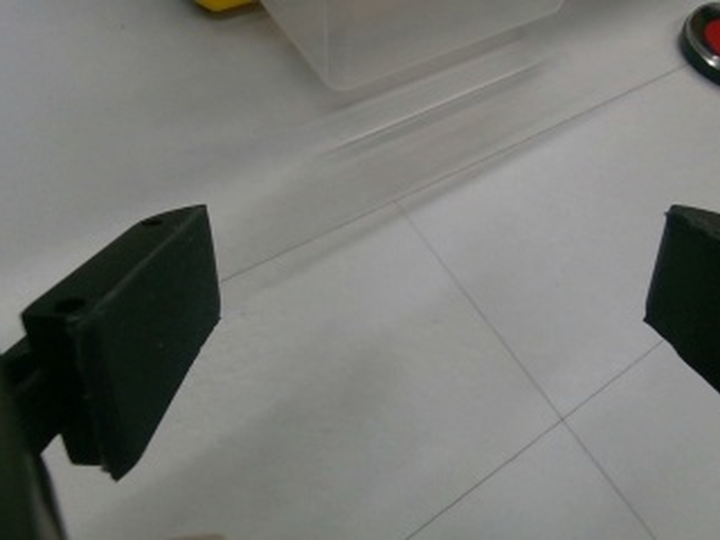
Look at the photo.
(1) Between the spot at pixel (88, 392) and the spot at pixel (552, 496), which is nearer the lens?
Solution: spot at pixel (88, 392)
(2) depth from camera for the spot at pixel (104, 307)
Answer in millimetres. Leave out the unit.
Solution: 65
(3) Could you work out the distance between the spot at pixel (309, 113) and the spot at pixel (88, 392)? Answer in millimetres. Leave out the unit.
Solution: 155
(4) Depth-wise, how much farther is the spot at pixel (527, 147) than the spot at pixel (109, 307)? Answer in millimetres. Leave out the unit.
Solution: 129
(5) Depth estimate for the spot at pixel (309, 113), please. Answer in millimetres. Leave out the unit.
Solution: 198
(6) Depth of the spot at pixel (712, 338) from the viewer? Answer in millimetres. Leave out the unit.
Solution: 76
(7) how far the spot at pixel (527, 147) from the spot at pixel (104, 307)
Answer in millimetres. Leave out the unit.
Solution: 173
